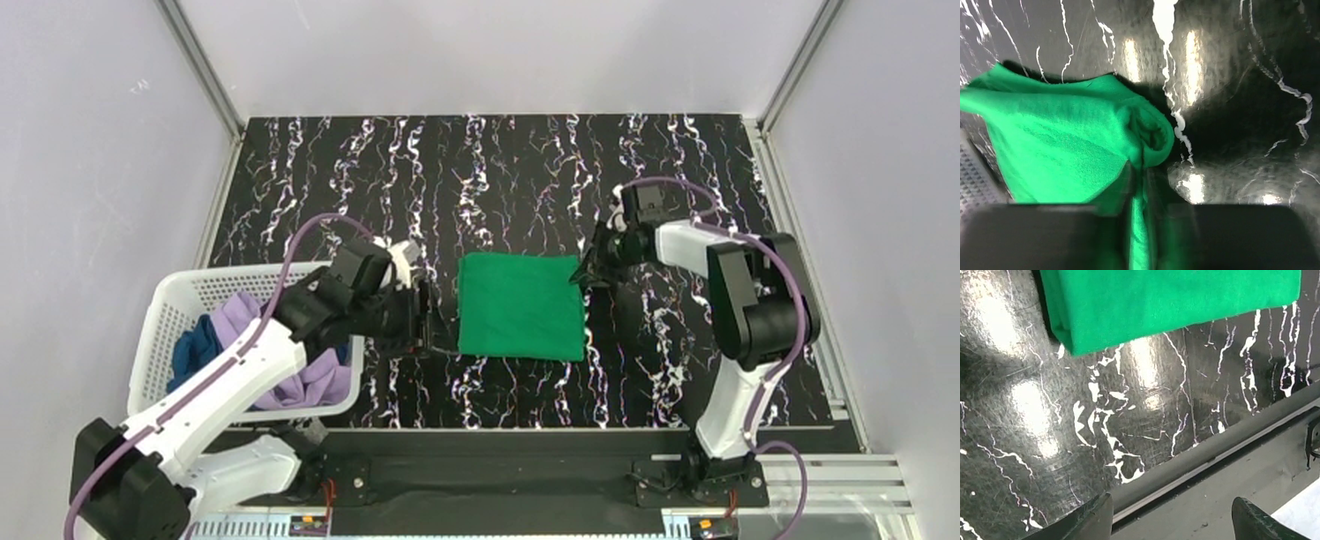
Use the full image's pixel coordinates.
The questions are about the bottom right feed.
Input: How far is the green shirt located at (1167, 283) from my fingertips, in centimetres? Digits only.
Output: 15.0
